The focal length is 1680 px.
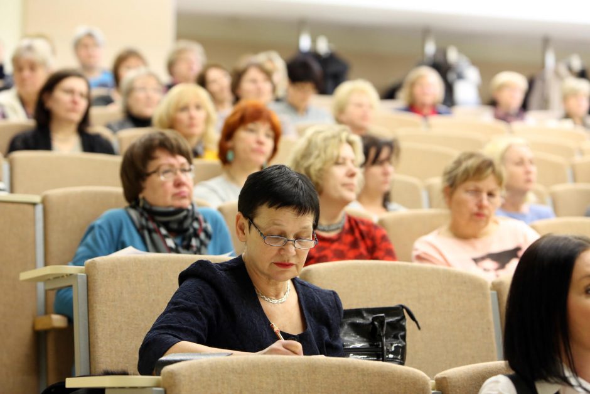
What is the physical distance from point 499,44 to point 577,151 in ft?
40.2

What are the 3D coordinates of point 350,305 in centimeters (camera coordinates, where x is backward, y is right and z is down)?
(-446, 15, 29)

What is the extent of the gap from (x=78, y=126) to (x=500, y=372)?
4.70m

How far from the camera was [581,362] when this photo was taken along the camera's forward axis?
3.42 m

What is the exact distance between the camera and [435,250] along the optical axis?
5.85m

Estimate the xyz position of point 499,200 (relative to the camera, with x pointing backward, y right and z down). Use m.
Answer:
(-6.04, 0.73, 0.01)

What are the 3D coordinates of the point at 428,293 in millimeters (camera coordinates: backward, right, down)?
(-4626, 367, 264)

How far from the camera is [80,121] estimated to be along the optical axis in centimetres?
788

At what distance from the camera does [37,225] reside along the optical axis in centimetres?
538

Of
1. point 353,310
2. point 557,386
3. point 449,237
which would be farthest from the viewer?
point 449,237

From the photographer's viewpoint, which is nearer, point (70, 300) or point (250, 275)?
point (250, 275)

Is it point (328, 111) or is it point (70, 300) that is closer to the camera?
point (70, 300)

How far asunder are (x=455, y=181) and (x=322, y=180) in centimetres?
53

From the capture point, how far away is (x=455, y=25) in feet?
66.6

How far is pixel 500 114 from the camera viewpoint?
44.7 feet

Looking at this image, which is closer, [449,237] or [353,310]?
[353,310]

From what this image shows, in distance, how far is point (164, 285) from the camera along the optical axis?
4.32 meters

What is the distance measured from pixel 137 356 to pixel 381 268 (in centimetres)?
77

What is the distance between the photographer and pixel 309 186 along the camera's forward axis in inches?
148

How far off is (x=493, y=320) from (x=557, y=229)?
5.43 ft

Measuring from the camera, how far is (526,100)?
19.3m

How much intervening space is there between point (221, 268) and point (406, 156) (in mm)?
5525

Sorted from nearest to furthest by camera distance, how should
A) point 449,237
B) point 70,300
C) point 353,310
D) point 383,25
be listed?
1. point 353,310
2. point 70,300
3. point 449,237
4. point 383,25
